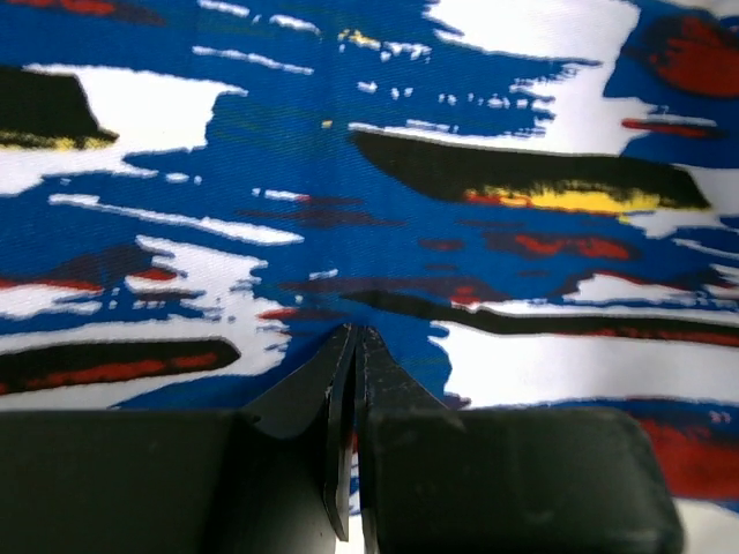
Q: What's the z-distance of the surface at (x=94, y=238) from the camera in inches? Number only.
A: 5
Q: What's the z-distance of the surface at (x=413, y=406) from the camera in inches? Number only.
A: 3
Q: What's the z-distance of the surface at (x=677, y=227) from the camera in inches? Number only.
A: 7
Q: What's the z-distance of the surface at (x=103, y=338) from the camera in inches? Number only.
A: 5
